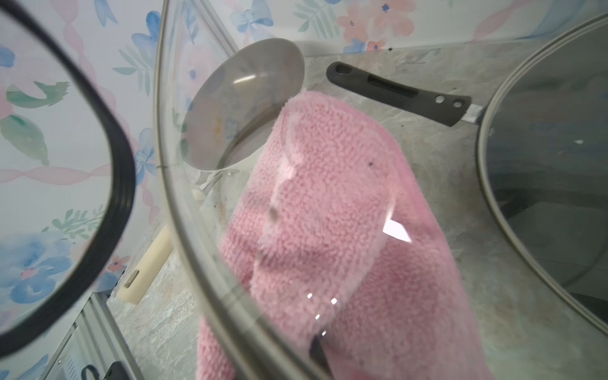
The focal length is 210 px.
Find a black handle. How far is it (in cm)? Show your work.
Position in the image: (440, 107)
Opposite edges: (326, 75), (465, 113)
Span in the image = sqrt((465 - 326)^2 + (113 - 75)^2) = 144 px
Physical span: about 16.9 cm
Distance from the camera = focal length * physical span / span in the image = 210 * 16.9 / 144 = 24.6 cm
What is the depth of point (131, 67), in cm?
49.3
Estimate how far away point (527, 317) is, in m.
0.214
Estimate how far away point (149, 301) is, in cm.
44.7
